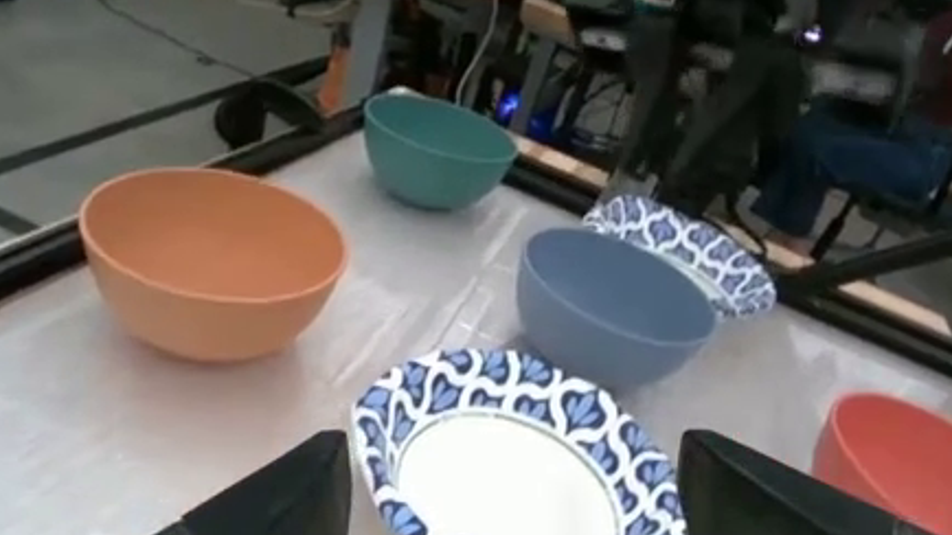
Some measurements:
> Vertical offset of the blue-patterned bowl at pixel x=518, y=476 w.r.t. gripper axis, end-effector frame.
Go 16.3 centimeters down.
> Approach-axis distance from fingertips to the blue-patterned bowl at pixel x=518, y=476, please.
27.4 centimeters more.
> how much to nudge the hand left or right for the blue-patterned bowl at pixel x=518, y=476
2.9 centimeters right or so.
